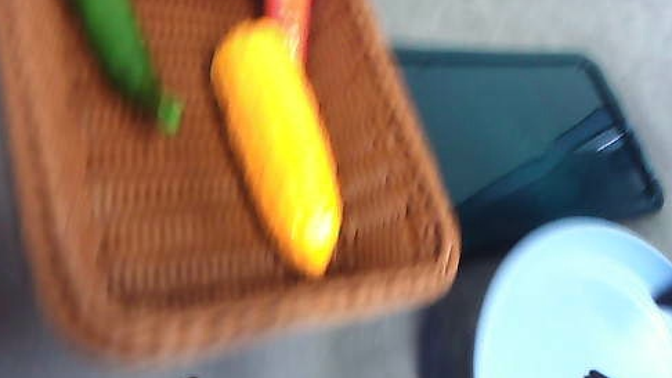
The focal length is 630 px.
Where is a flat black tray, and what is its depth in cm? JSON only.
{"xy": [524, 130], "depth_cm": 50.0}
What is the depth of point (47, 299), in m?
0.228
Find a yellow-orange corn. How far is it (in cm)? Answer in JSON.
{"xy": [278, 143], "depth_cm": 32.5}
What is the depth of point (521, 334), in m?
0.408
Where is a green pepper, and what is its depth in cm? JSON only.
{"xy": [103, 4], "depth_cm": 32.4}
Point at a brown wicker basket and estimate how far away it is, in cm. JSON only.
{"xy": [235, 309], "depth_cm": 26.6}
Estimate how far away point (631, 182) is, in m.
0.541
